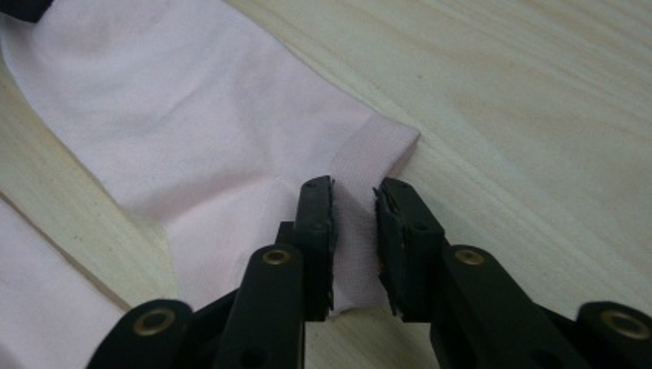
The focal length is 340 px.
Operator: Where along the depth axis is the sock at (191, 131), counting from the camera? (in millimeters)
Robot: 106
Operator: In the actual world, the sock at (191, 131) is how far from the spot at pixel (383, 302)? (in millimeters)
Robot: 80
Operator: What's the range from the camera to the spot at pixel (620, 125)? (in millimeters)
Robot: 114
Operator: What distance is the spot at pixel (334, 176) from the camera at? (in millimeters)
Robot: 95
